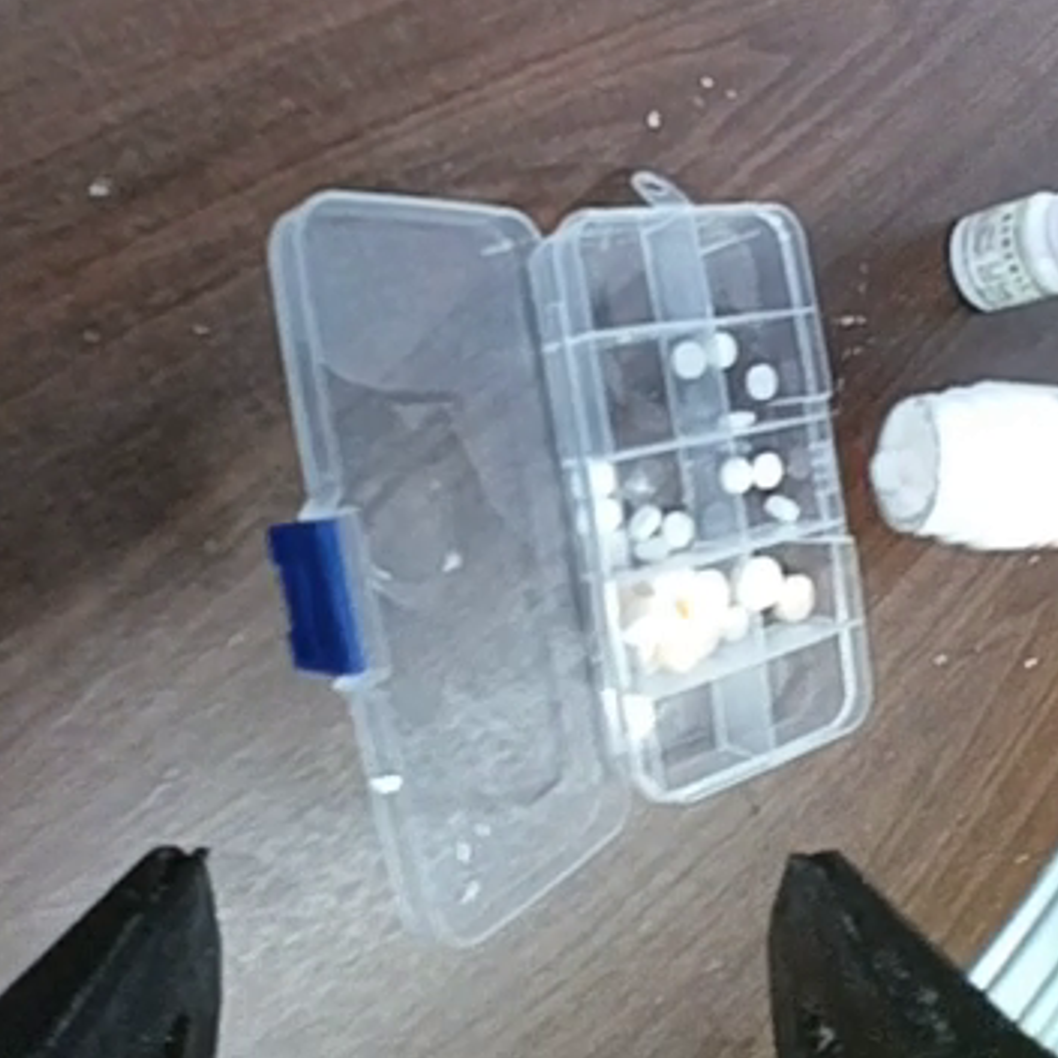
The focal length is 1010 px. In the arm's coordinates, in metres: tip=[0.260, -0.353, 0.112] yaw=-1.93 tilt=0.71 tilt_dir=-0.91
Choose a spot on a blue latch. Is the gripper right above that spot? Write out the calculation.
Blue latch: pixel (311, 548)
Going straight down, the gripper lands at: (279, 738)
Error right in the picture ≈ -0.003 m
Error up in the picture ≈ 0.037 m
Picture right, in the arm's axes = (cos(yaw), sin(yaw)) = (cos(-1.93), sin(-1.93)) = (-0.352, -0.936)
Picture up, in the arm's axes = (-sin(yaw), cos(yaw)) = (0.936, -0.352)
Move = error right * picture right + error up * picture up = -0.003 * (-0.352, -0.936) + 0.037 * (0.936, -0.352) = (0.036, -0.010) m
New position = tip + move = (0.260, -0.353) + (0.036, -0.010) = (0.296, -0.363) m
Length of the move = sqrt(0.036^2 + (-0.010)^2) = 0.037 m
Lined up (within 0.02 m)? 0.037 >= 0.02, so no
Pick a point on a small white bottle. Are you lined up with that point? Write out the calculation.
Small white bottle: pixel (1038, 247)
Going straight down, the gripper lands at: (279, 738)
Error right in the picture ≈ 0.195 m
Error up in the picture ≈ 0.116 m
Picture right, in the arm's axes = (cos(yaw), sin(yaw)) = (cos(-1.93), sin(-1.93)) = (-0.352, -0.936)
Picture up, in the arm's axes = (-sin(yaw), cos(yaw)) = (0.936, -0.352)
Move = error right * picture right + error up * picture up = 0.195 * (-0.352, -0.936) + 0.116 * (0.936, -0.352) = (0.040, -0.223) m
New position = tip + move = (0.260, -0.353) + (0.040, -0.223) = (0.300, -0.576) m
Length of the move = sqrt(0.040^2 + (-0.223)^2) = 0.227 m
Lined up (within 0.02 m)? 0.227 >= 0.02, so no
